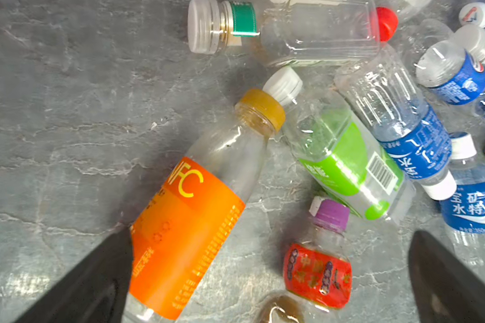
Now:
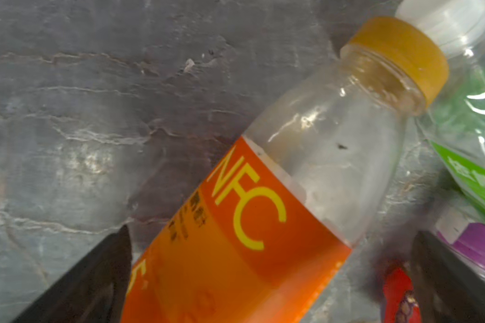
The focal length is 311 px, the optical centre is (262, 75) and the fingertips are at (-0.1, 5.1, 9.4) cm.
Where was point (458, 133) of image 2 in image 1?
[298, 145]
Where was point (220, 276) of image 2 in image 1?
[173, 214]
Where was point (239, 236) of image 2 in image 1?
[181, 193]
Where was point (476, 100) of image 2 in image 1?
[301, 125]
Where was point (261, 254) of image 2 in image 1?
[192, 198]
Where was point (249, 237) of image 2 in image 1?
[186, 192]
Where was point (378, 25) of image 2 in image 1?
[250, 93]
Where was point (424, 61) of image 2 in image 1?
[271, 108]
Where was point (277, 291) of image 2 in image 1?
[203, 218]
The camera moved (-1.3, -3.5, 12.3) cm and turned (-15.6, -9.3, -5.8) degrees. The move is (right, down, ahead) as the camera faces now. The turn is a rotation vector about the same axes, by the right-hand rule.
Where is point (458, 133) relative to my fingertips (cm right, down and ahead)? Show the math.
Match in image 1: (298, 145)
Lens distortion: small
Corrected for the turn = (298, 145) rotated by (15.6, 9.3, 5.8) degrees = (346, 66)
Disparity in x = 346 - 458 = -112 px
Pixels from centre = 346 - 262 = 84 px
Depth = (focal length * move right - pixels from centre * move ahead) / disparity = (311 * (-1.3) - 84 * 12.3) / (-112) = (-404.3 - 1033.2) / (-112) = -1437.5 / (-112) = 12.8 cm
Right of the camera: about 8.1 cm
Down from the camera: about 2.2 cm
Offset = (right, down, depth) - fingertips = (8.1, 2.2, 12.8) - (-0.1, 5.1, 9.4) = (8.2, -2.9, 3.4) cm
If I closed now, would that point be between the fingertips? no
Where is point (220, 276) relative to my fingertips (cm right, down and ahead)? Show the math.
Match in image 1: (173, 214)
Lens distortion: small
Corrected for the turn = (173, 214) rotated by (15.6, 9.3, 5.8) degrees = (222, 112)
Disparity in y = 112 - 276 = -164 px
Pixels from centre = 112 - 75 = 37 px
Depth = (focal length * move down - pixels from centre * move ahead) / disparity = (311 * (-3.5) - 37 * 12.3) / (-164) = (-1088.5 - 455.1) / (-164) = -1543.6 / (-164) = 9.4 cm
Right of the camera: about -1.3 cm
Down from the camera: about 5.7 cm
Offset = (right, down, depth) - fingertips = (-1.3, 5.7, 9.4) - (-0.1, 5.1, 9.4) = (-1.2, 0.6, 0.0) cm
If I closed now, would that point be between the fingertips? yes
